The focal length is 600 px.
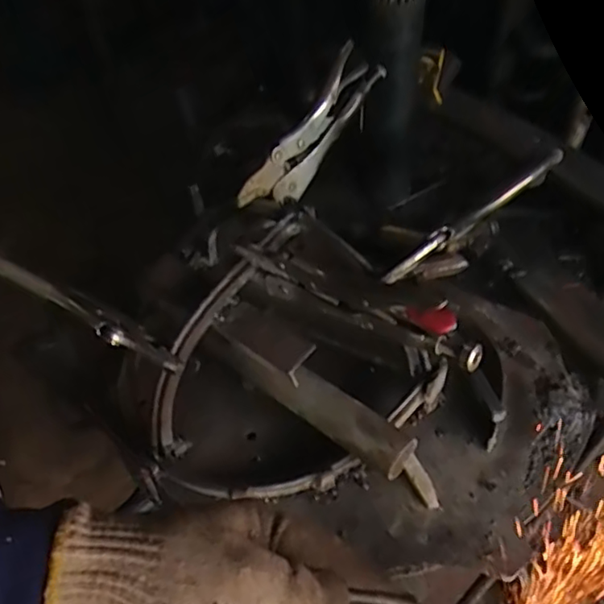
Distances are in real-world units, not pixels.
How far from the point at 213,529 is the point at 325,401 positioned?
16.1cm

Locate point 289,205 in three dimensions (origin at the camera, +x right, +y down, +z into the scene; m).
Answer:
(-0.009, -0.070, 0.435)

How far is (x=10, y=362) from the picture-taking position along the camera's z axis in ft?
4.65

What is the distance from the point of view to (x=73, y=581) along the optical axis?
10.25 inches

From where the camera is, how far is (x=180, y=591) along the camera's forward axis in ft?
0.85

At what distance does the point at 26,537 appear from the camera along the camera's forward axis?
265 mm

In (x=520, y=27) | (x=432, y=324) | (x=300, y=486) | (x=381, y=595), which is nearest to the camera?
(x=381, y=595)

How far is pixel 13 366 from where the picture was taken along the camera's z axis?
142.7cm

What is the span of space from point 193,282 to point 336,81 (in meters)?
0.20

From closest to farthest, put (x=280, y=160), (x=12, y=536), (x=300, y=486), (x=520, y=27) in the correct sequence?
(x=12, y=536) < (x=300, y=486) < (x=280, y=160) < (x=520, y=27)

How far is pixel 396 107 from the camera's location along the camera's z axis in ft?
1.84

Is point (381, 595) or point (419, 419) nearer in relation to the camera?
point (381, 595)

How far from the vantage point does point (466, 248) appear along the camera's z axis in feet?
1.88

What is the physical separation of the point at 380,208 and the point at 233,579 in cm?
44.6

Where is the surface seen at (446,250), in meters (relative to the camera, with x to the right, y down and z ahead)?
(0.133, -0.048, 0.550)

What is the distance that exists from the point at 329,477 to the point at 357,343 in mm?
113

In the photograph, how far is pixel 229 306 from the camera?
41.8 centimetres

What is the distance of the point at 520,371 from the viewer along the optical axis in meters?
0.47

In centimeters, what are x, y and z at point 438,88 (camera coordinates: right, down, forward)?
(13.7, -21.4, 60.3)

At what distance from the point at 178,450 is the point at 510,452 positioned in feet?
0.80

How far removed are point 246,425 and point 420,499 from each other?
0.468 ft

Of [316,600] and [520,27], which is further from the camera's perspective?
[520,27]

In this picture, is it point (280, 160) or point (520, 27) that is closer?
point (280, 160)
